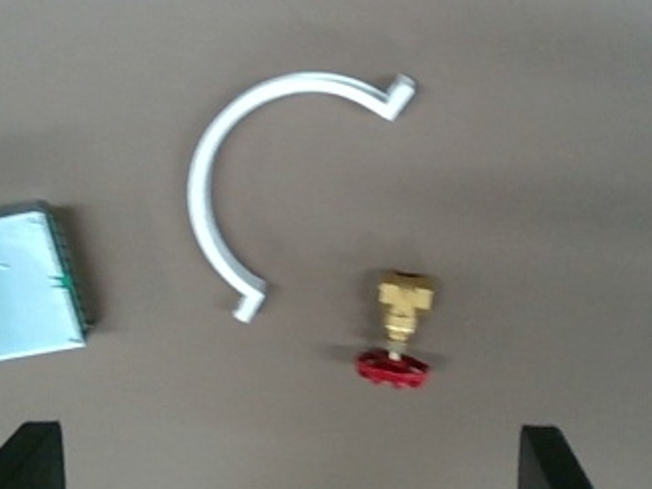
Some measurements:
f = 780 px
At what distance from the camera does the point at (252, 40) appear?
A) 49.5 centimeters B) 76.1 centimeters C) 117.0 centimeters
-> A
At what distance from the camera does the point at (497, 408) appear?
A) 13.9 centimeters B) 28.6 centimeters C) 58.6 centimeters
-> C
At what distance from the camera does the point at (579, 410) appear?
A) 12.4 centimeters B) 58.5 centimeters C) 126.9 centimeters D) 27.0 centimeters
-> B
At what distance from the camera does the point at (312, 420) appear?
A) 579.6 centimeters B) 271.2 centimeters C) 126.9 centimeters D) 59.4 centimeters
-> D
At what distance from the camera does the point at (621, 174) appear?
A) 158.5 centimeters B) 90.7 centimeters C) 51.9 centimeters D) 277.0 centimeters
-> C
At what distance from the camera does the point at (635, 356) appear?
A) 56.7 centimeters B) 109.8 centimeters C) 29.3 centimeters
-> A
